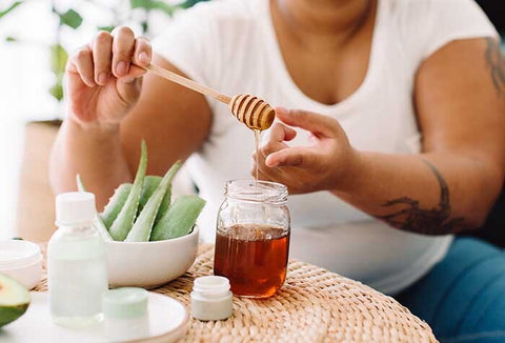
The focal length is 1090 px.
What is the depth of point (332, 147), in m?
1.206
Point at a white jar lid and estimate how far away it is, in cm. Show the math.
Location: (124, 302)
Edges: (102, 304), (146, 301)
Size in pixels = √((146 − 102)² + (304 − 301)²) = 44 px
Physical size ≈ 4.0 cm
Depth = focal length × physical size / size in pixels = 1090 × 4.0 / 44 = 99.1 cm
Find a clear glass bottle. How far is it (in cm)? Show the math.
Location: (76, 262)
Edges: (76, 192), (77, 326)
Size in pixels = √((77 − 76)² + (326 − 192)²) = 134 px
Physical size ≈ 12.3 cm
Depth = focal length × physical size / size in pixels = 1090 × 12.3 / 134 = 100.1 cm
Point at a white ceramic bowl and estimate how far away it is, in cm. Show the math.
Location: (150, 261)
Edges: (108, 270), (197, 249)
Size in pixels = √((197 − 108)² + (270 − 249)²) = 91 px
Physical size ≈ 9.1 cm
Depth = focal length × physical size / size in pixels = 1090 × 9.1 / 91 = 109.0 cm
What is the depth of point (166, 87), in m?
1.488
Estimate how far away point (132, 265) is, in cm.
109.1
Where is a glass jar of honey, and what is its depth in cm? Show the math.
Location: (253, 238)
Edges: (251, 297), (254, 180)
Size in pixels = √((254 − 251)² + (297 − 180)²) = 117 px
Physical size ≈ 11.8 cm
Depth = focal length × physical size / size in pixels = 1090 × 11.8 / 117 = 109.9 cm
